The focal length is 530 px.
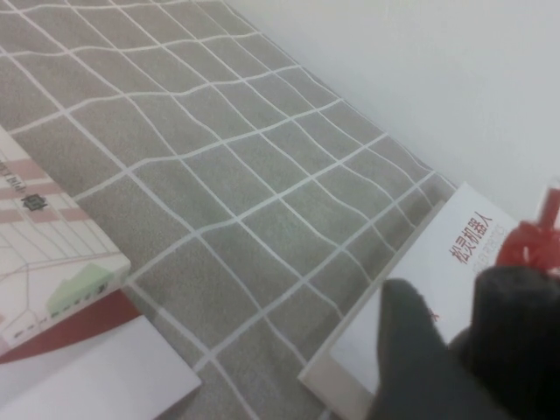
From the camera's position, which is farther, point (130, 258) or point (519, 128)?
point (519, 128)

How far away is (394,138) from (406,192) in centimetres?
8.0

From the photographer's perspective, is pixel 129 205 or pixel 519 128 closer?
pixel 129 205

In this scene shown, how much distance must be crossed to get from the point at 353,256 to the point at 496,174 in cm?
17.1

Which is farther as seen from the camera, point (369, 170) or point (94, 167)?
point (369, 170)

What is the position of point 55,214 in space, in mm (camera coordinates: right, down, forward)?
(-84, 0, 206)

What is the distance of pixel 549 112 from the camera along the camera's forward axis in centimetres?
36.7

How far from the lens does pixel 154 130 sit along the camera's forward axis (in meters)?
0.30

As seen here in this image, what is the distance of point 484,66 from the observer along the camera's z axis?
1.251 feet

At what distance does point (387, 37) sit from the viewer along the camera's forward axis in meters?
0.42

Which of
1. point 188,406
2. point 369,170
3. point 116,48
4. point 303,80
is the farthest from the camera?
point 303,80

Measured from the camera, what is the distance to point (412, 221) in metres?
0.35

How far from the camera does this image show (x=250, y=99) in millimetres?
376

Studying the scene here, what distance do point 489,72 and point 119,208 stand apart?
11.07 inches

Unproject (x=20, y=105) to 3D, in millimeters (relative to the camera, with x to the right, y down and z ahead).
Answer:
(-124, -54, 262)

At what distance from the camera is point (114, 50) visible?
33.6cm

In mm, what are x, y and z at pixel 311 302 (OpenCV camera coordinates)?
(19, 43, 259)

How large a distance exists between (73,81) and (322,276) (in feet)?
0.57

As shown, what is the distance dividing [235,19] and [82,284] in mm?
333

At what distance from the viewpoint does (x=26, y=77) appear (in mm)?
278

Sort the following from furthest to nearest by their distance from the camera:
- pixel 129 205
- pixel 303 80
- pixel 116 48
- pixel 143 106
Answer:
1. pixel 303 80
2. pixel 116 48
3. pixel 143 106
4. pixel 129 205

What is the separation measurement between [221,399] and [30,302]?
0.08m

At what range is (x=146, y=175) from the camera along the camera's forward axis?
0.27m
